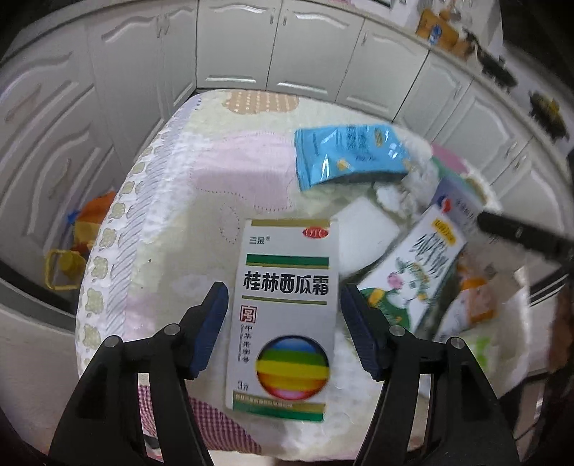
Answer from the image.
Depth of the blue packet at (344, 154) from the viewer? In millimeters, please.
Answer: Maybe 184 mm.
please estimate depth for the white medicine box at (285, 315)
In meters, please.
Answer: 0.123 m from the camera.
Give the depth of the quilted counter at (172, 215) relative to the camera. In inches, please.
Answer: The quilted counter at (172, 215) sits about 6.2 in away.
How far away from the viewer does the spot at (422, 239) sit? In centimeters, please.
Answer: 13.7 cm or so.
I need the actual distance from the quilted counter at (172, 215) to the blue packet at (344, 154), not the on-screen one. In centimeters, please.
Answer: It's about 15.5 cm.
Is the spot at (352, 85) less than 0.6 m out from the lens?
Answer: No
